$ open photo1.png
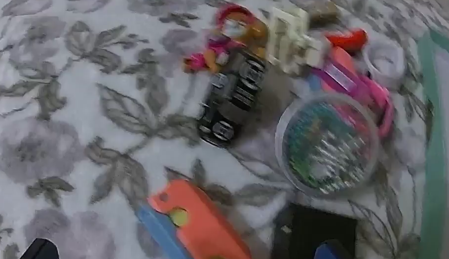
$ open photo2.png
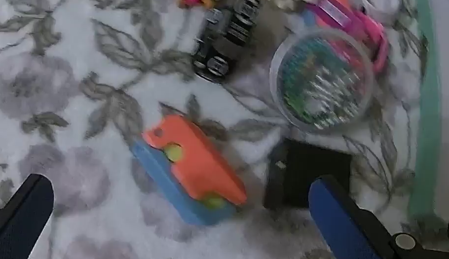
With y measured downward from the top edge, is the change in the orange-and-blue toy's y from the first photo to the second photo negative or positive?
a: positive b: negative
b
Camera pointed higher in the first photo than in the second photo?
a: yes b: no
a
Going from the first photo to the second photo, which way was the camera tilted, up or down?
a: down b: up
a
